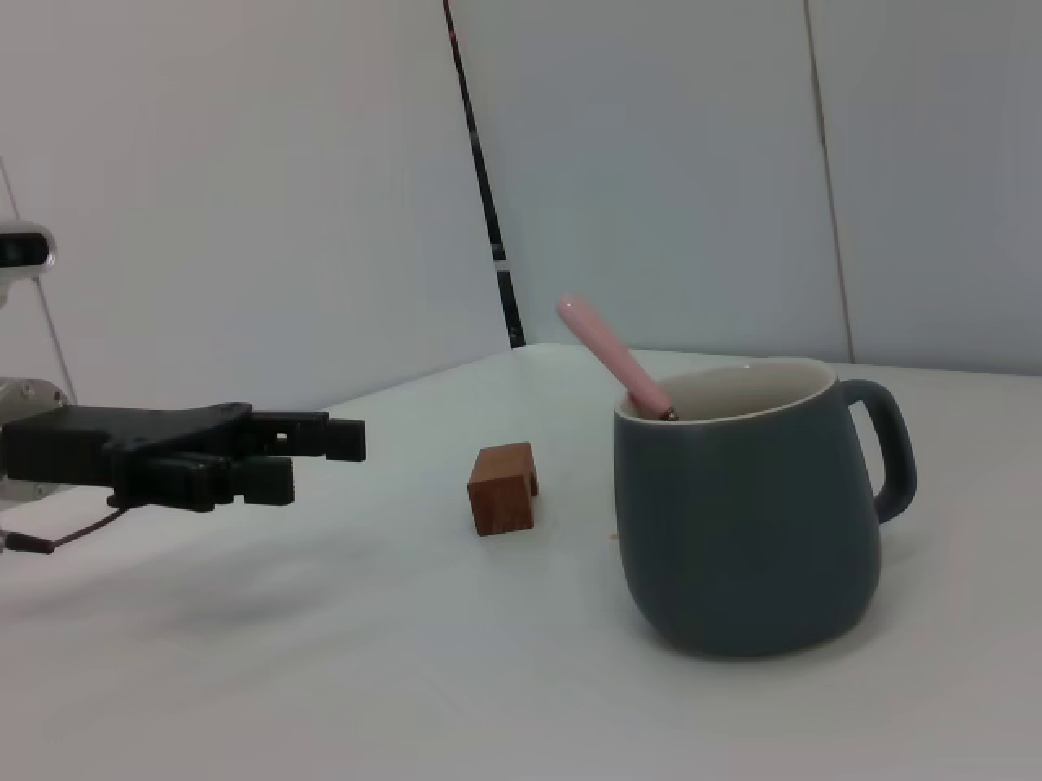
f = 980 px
### please estimate depth for the cup
Options: 8 centimeters | 32 centimeters | 4 centimeters | 16 centimeters
32 centimeters

### The cup: how wide?
Options: 1 centimeter | 12 centimeters | 3 centimeters | 6 centimeters
12 centimeters

